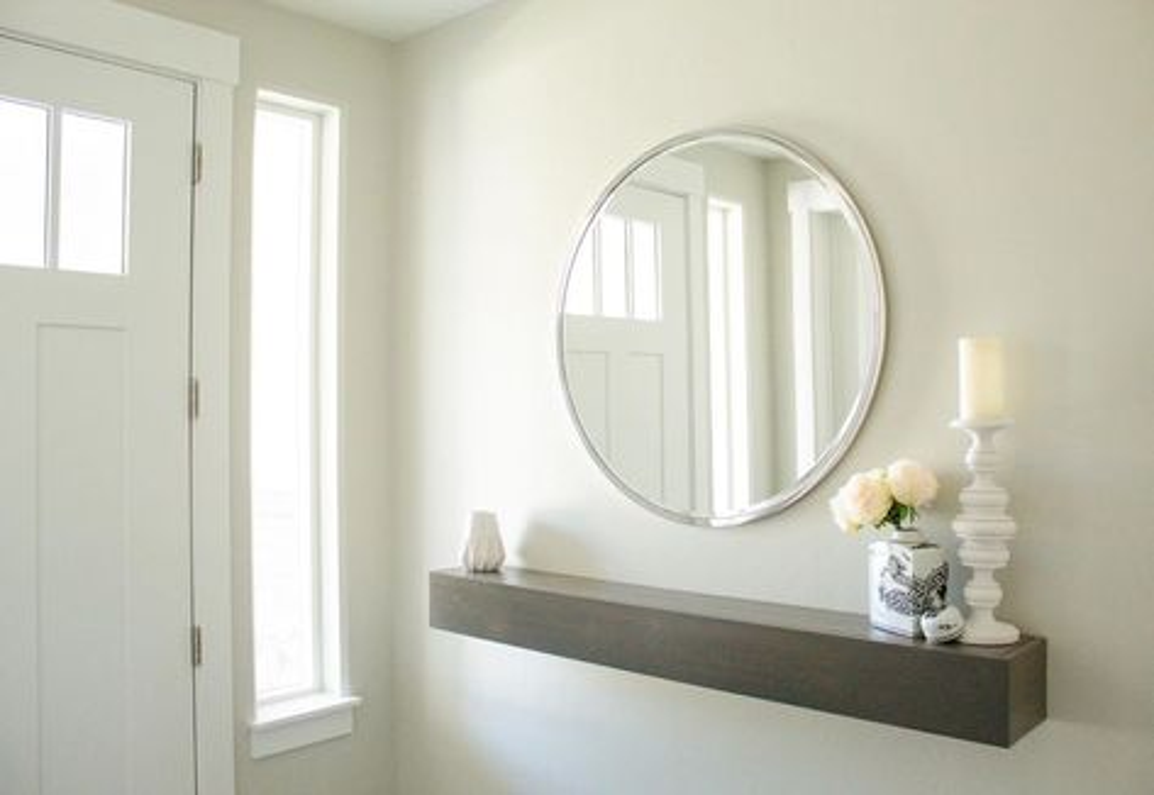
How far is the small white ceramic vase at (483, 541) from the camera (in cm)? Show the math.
Endpoints: (483, 509), (483, 573)
Physical span ≈ 16.0 cm
Span in pixels = 573 - 509 = 64 px
Focal length ≈ 1030 px
Depth = focal length × physical span / span in pixels = 1030 × 16.0 / 64 = 257.5 cm
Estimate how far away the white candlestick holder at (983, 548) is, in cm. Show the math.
Endpoints: (981, 426), (990, 645)
Physical span ≈ 37.4 cm
Span in pixels = √((990 - 981)² + (645 - 426)²) = 219 px
Depth = focal length × physical span / span in pixels = 1030 × 37.4 / 219 = 175.9 cm
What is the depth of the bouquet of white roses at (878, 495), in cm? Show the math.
Endpoints: (832, 516), (938, 481)
Physical span ≈ 19.8 cm
Span in pixels = √((938 - 832)² + (516 - 481)²) = 112 px
Depth = focal length × physical span / span in pixels = 1030 × 19.8 / 112 = 182.1 cm
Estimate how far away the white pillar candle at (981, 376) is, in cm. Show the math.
Endpoints: (981, 337), (982, 425)
Physical span ≈ 14.7 cm
Span in pixels = √((982 - 981)² + (425 - 337)²) = 88 px
Depth = focal length × physical span / span in pixels = 1030 × 14.7 / 88 = 172.1 cm
